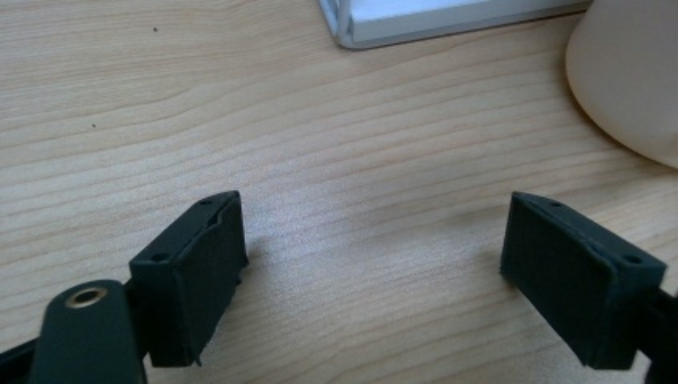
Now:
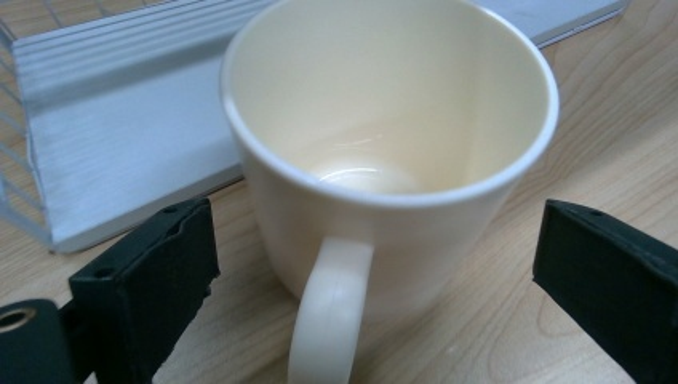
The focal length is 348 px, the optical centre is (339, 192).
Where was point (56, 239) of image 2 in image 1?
[356, 20]
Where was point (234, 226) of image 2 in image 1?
[513, 62]
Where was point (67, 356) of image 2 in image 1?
on the gripper
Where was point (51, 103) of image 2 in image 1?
out of view
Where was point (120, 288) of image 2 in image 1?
on the gripper
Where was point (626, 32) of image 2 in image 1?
out of view
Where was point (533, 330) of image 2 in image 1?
out of view
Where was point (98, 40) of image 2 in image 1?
out of view
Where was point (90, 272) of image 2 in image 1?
on the gripper
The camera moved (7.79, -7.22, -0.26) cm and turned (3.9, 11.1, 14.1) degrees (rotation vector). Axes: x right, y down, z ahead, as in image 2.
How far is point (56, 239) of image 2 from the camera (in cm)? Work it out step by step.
Match in image 1: (356, 20)
Lens distortion: small
With the camera's turn undone = (356, 20) rotated by (-3.9, -11.1, -14.1) degrees = (250, 54)
Shift in x = 250 - 56 = 194 px
Pixels from centre = 250 - 339 = -89 px
Depth = (focal length · move right - pixels from centre · move ahead) / shift = (348 · 7.79 - (-89) · (-0.26)) / 194 = (2710.92 - 23.14) / 194 = 2687.78 / 194 = 13.9 cm
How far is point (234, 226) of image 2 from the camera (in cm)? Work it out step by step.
Match in image 1: (513, 62)
Lens distortion: small
With the camera's turn undone = (513, 62) rotated by (-3.9, -11.1, -14.1) degrees = (403, 68)
Shift in x = 403 - 234 = 169 px
Pixels from centre = 403 - 339 = 64 px
Depth = (focal length · move right - pixels from centre · move ahead) / shift = (348 · 7.79 - 64 · (-0.26)) / 169 = (2710.92 - (-16.64)) / 169 = 2727.56 / 169 = 16.1 cm
